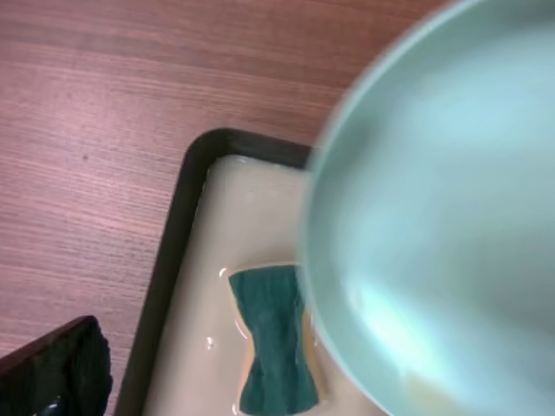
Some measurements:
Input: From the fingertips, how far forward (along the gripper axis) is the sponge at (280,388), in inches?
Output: 4.8 in
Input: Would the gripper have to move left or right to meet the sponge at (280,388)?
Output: left
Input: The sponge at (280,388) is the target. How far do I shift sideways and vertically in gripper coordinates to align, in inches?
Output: 1.4 in to the left, 6.5 in down
